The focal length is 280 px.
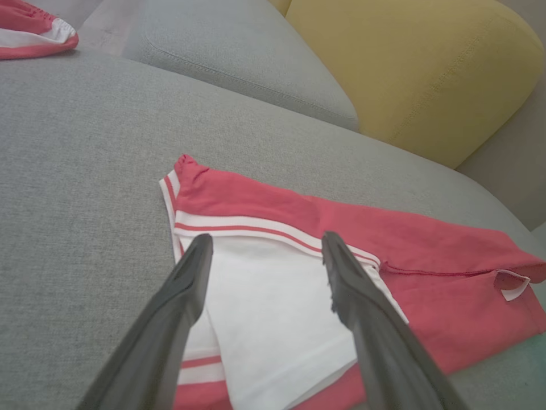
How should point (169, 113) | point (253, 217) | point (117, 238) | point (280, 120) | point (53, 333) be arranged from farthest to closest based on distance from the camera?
point (280, 120) → point (169, 113) → point (253, 217) → point (117, 238) → point (53, 333)

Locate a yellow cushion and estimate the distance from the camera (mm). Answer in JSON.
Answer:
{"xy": [413, 63], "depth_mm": 673}

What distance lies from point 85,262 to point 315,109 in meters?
0.597

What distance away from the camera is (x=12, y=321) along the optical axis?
12.3cm

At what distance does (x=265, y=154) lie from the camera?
0.302m

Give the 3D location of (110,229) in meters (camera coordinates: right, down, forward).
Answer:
(-0.104, 0.015, 0.173)

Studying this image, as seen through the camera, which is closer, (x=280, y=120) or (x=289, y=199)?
(x=289, y=199)

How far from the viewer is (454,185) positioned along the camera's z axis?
20.57 inches

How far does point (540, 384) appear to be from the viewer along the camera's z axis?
26.8 cm

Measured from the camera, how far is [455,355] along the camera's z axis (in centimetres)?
21.5

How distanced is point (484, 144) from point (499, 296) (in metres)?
0.665

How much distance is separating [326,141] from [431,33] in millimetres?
483

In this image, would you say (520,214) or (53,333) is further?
(520,214)

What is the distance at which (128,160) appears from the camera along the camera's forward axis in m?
0.216

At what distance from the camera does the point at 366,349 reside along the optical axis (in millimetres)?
67

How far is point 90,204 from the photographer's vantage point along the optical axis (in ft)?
0.585

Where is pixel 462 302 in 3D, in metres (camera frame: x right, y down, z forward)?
(0.179, 0.092, 0.259)

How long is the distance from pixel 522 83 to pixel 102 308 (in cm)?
90.8
